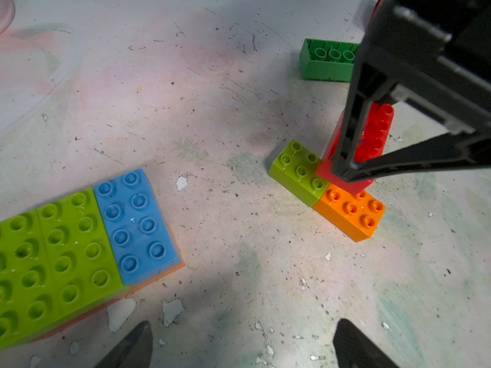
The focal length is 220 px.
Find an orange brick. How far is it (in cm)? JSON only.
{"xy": [354, 213], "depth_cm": 16.9}
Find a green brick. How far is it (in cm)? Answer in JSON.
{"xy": [294, 166], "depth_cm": 17.8}
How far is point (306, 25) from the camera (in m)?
0.27
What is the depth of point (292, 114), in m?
0.22
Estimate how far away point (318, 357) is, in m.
0.15
